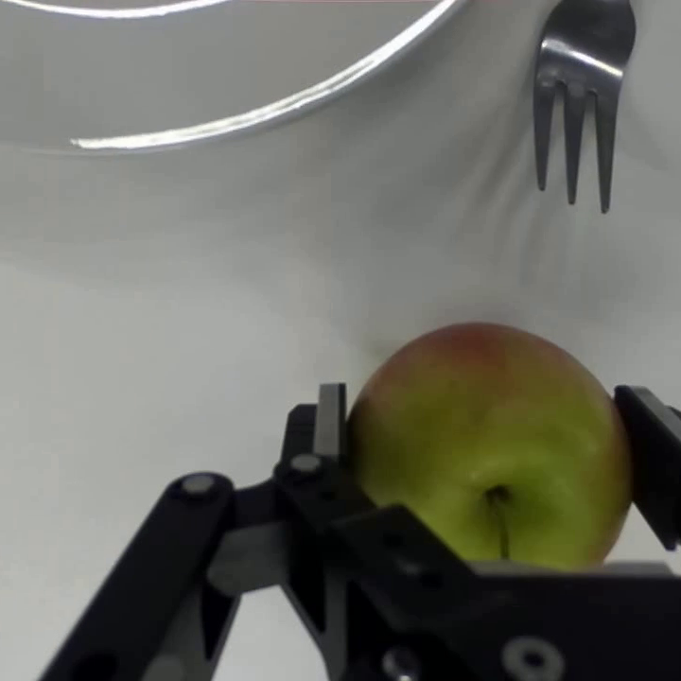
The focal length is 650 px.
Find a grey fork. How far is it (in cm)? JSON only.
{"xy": [586, 57], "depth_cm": 17.3}
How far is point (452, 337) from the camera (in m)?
0.154
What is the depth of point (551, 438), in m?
0.136
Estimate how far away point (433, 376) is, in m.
0.144
